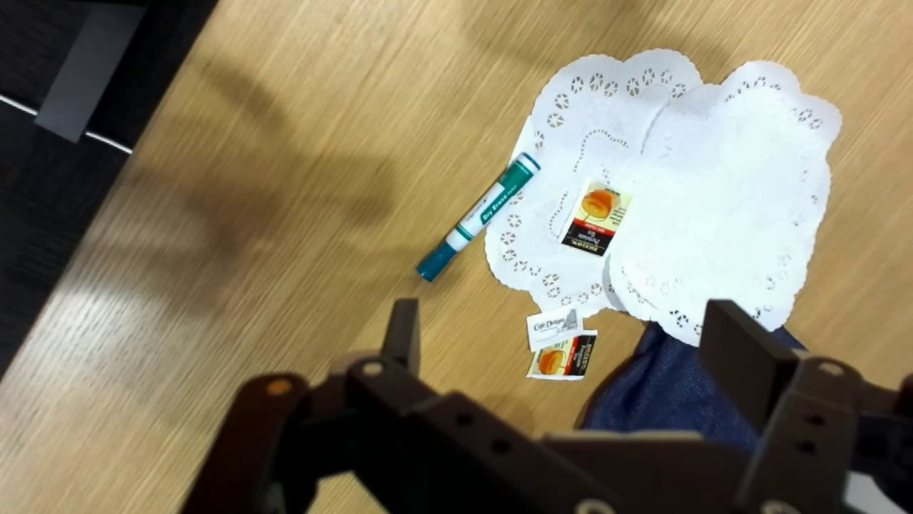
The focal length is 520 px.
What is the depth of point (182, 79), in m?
0.341
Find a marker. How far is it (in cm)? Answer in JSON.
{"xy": [521, 170], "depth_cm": 40.2}
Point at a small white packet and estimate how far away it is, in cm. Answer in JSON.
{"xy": [553, 325], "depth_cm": 48.9}
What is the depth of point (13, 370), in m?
0.385
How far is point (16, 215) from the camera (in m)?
1.006
